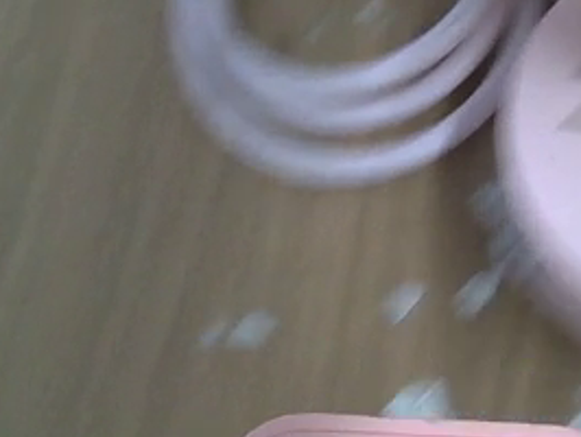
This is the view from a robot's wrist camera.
The camera sees the spot at 435,101 at a depth of 8.6 in.
The camera sees the spot at 470,101 at a depth of 8.4 in.
A string stretched from the spot at 184,121 to the spot at 171,99 would measure 0.3 in.
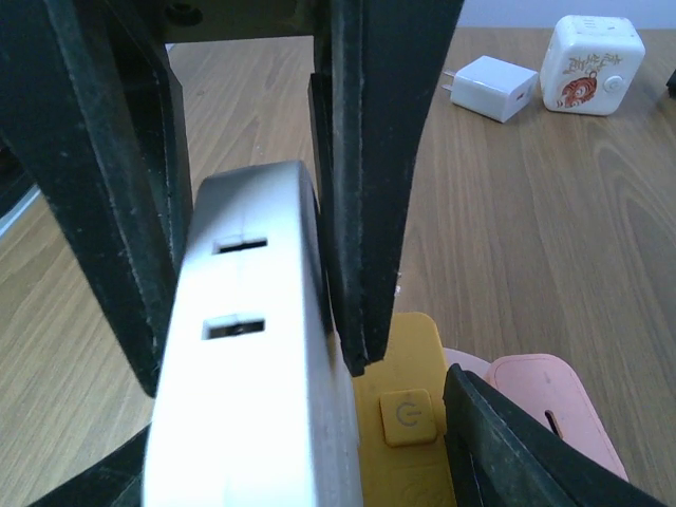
The camera sees the spot at 60,255 at a depth of 10.1 in.
The camera sees the spot at 405,296 at a depth of 9.0 in.
A string stretched from the spot at 505,172 to the spot at 405,296 would measure 5.3 in.
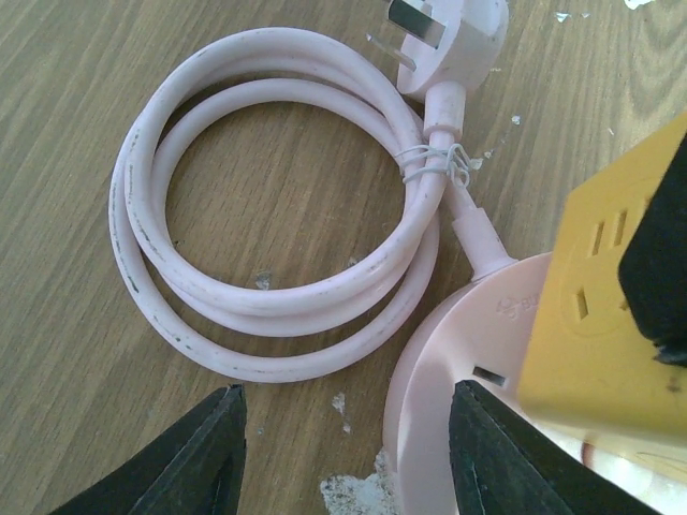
The camera sees the spot at 79,452 at a depth of 4.6 in.
The camera sees the spot at 167,205 at a depth of 5.3 in.
A string stretched from the spot at 66,235 to the spot at 167,205 would measure 1.3 in.
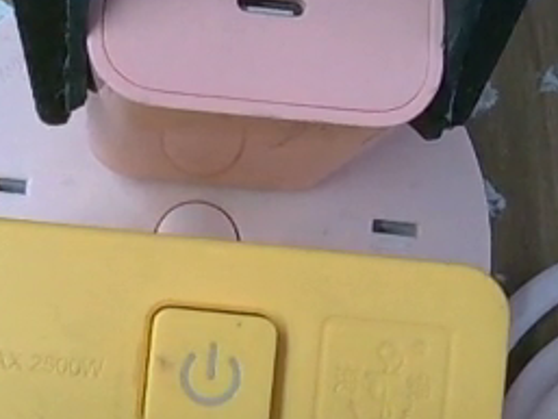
The camera sees the spot at 459,268 at a depth of 3.5 in.
The camera sees the spot at 411,57 at a depth of 4.0 in.
A string stretched from the spot at 459,268 to the spot at 279,326 would measure 0.8 in.
